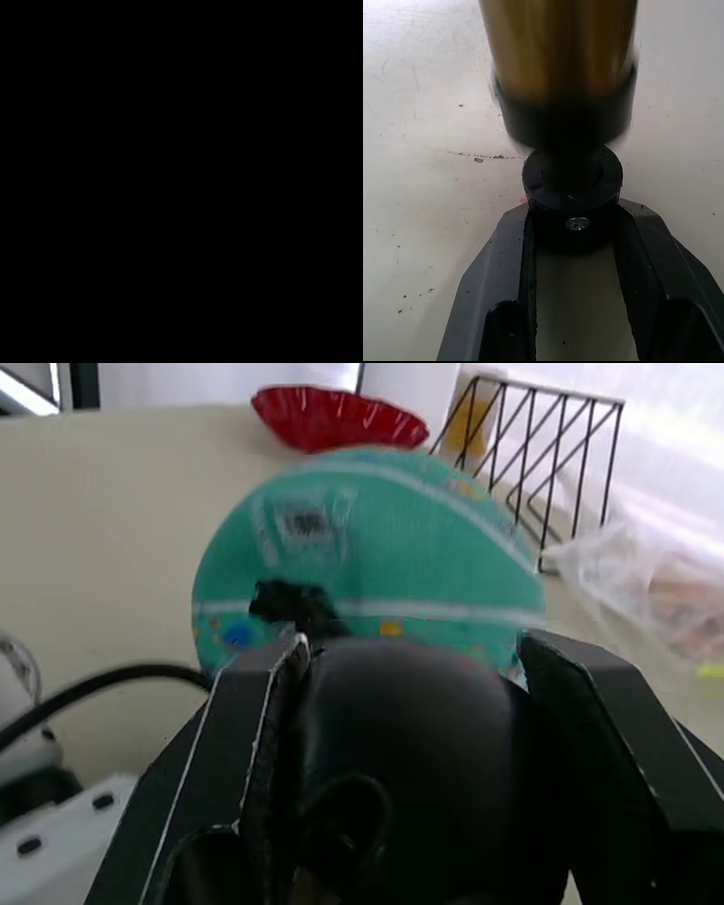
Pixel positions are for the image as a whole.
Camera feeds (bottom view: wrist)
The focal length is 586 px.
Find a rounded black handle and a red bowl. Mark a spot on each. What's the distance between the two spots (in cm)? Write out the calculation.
Rounded black handle: at (407, 783), depth ≈ 6.6 cm
Red bowl: at (334, 415), depth ≈ 88.1 cm
Difference across the image ≈ 32.6 cm
Depth difference = 88.1 - 6.6 = 81.5 cm
Distance = √(difference across the image² + depth difference²) = √(32.6² + 81.5²) = 87.8 cm
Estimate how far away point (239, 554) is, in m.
0.261
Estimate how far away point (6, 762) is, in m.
0.196
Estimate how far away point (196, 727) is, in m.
0.067
